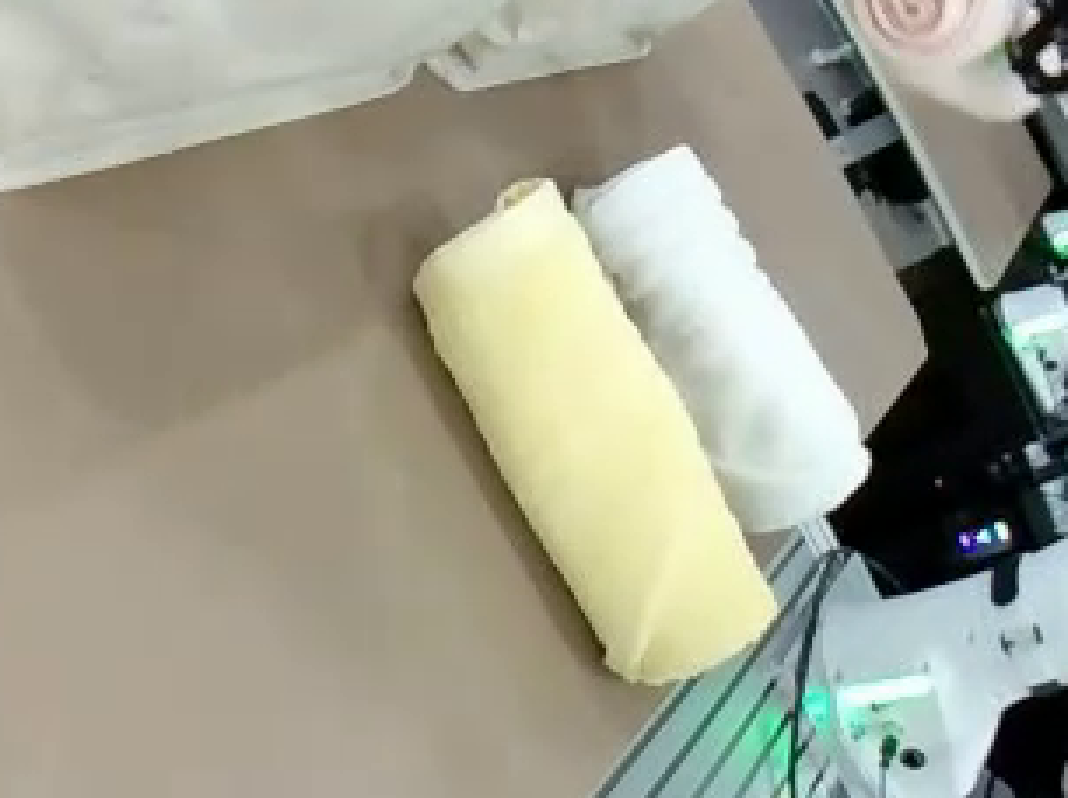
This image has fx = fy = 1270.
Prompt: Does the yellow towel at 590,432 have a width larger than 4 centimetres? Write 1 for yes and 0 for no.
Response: 1

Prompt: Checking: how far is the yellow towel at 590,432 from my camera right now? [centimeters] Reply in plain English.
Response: The depth is 51.7 centimetres.

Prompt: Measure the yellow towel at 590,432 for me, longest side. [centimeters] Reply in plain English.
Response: Looks like 20.7 centimetres.

